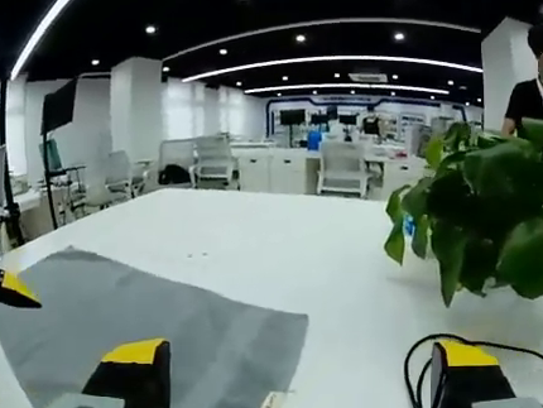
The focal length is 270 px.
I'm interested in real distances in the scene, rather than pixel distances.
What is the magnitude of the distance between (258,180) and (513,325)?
2.876m

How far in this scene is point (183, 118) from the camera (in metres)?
5.926

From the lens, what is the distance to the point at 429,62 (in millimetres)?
4017

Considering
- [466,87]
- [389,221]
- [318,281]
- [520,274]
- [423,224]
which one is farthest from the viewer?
[466,87]

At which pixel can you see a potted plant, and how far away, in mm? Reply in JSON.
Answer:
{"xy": [507, 222], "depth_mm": 207}

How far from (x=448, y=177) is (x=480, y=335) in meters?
0.232

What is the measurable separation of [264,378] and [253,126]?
655.8cm

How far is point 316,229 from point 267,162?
2319 millimetres

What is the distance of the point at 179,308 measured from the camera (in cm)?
38.5

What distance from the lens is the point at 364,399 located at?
21.0 centimetres

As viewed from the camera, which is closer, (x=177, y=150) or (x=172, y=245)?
(x=172, y=245)

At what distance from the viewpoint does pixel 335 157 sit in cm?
271.7

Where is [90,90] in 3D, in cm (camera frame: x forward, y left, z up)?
(404.0, 360.2, 232.2)

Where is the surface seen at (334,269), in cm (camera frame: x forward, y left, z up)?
(48.8, -11.9, -12.4)

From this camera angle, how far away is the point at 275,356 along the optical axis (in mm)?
286

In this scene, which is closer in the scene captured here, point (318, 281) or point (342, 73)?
point (318, 281)

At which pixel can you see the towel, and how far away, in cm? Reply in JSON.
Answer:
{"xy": [147, 330], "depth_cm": 32.9}

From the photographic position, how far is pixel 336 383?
0.238 meters

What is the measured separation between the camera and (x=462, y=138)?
0.281 m
